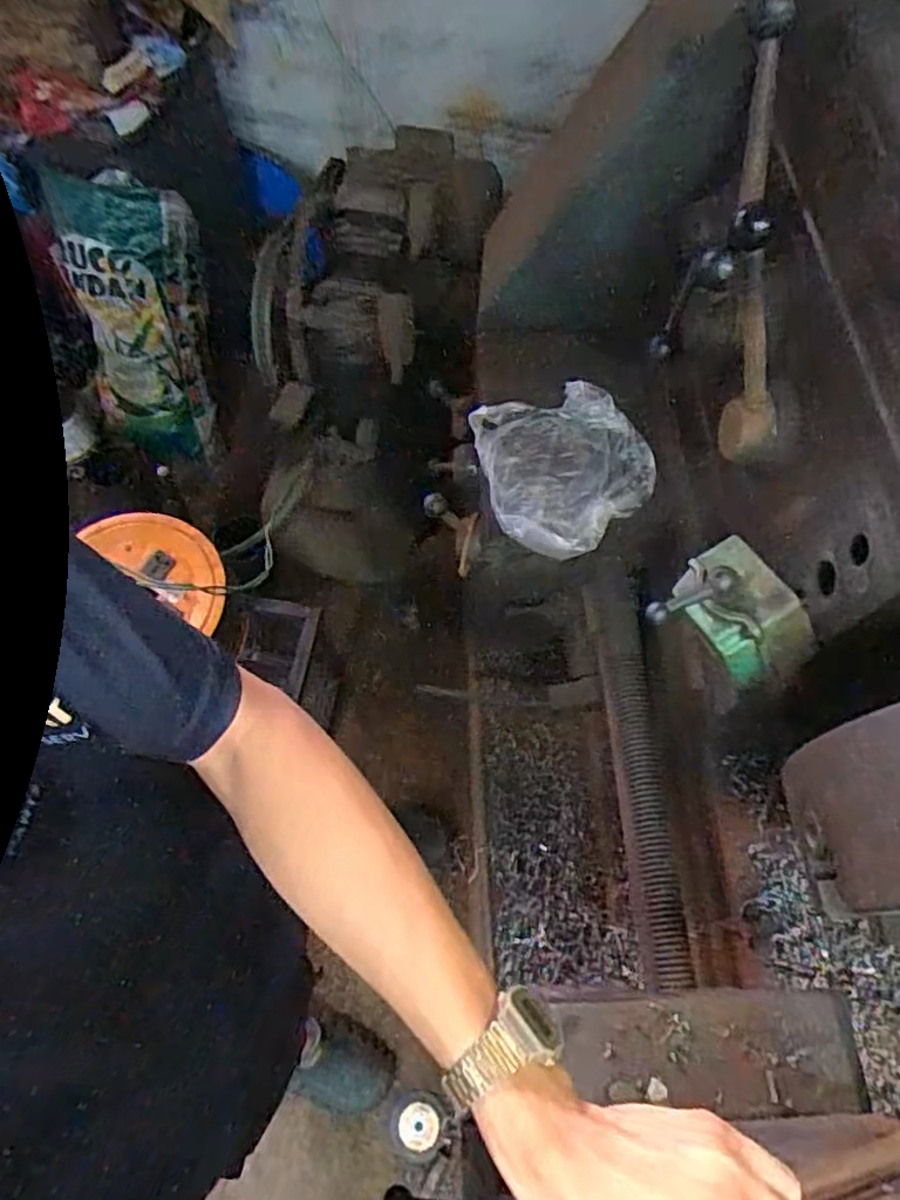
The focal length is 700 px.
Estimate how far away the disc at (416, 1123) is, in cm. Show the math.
Opposite edges: (420, 1091), (420, 1164)
Physical size ≈ 12.6 cm
Apparent size = 1164 − 1091 = 73 px
Distance = focal length × physical size ÷ apparent size = 700 × 12.6 ÷ 73 = 120.8 cm
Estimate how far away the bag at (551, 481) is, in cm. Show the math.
Opposite edges: (518, 402), (563, 561)
Physical size ≈ 20.3 cm
Apparent size = √((563 − 518)² + (561 − 402)²) = 165 px
Distance = focal length × physical size ÷ apparent size = 700 × 20.3 ÷ 165 = 86.1 cm
